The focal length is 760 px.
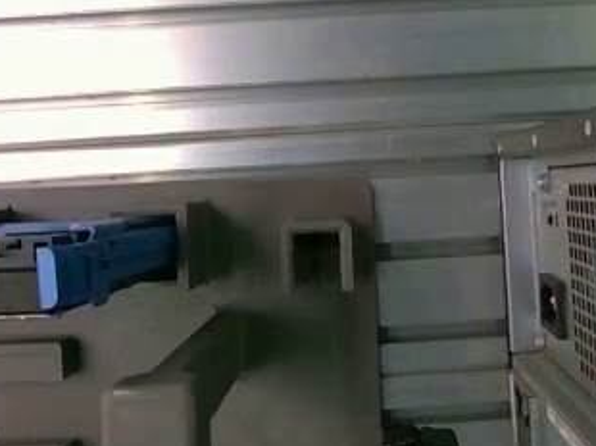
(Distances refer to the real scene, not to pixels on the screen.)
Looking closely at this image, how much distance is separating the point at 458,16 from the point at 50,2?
0.199 meters

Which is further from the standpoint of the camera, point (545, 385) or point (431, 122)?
point (431, 122)

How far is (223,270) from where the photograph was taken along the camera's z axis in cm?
36.9

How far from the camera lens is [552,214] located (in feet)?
1.044

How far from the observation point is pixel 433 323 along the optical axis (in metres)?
0.367

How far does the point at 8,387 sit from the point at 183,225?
12.4 cm

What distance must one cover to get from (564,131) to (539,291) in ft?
0.413

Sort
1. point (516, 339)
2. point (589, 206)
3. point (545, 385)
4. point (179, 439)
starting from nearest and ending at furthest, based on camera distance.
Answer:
1. point (179, 439)
2. point (589, 206)
3. point (545, 385)
4. point (516, 339)

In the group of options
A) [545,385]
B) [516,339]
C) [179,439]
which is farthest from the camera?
[516,339]

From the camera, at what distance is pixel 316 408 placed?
0.369 metres

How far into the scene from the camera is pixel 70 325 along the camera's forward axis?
1.231ft

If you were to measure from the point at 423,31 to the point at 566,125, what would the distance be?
0.145m

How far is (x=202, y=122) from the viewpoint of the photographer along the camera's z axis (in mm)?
372

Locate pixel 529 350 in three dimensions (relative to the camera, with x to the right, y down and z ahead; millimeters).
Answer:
(108, 60, 352)

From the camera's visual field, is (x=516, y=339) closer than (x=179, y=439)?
No

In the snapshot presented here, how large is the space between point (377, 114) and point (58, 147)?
0.155 metres

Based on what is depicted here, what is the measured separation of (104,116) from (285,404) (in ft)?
0.535

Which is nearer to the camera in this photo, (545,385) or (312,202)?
(545,385)

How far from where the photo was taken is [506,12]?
0.357 metres

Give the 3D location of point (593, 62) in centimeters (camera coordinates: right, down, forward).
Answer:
(14.4, -7.8, 35.4)

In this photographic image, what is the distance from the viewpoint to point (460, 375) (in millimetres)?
367

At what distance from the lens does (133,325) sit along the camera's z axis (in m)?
0.373

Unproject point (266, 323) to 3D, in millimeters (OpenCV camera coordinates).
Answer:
(-14, 47, 369)
